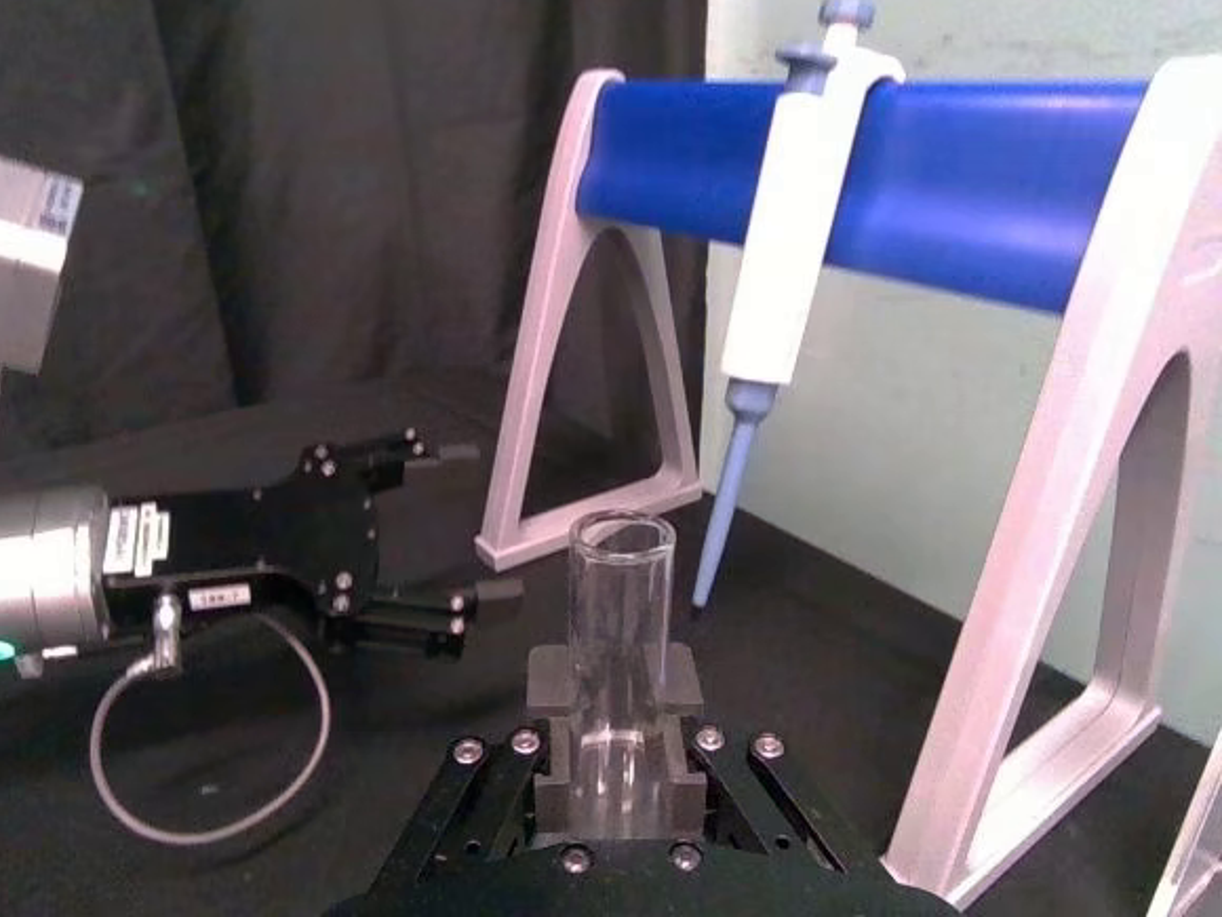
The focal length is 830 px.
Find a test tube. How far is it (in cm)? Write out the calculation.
Position in the image: (624, 673)
Edge pixels: (570, 674), (663, 675)
Span in pixels = √((663 - 570)² + (675 - 674)²) = 93 px
Real span ≈ 1.6 cm
Depth = focal length × real span / span in pixels = 830 × 1.6 / 93 = 14.3 cm
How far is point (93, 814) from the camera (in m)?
0.338
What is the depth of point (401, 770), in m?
0.358
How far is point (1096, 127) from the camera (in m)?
0.243
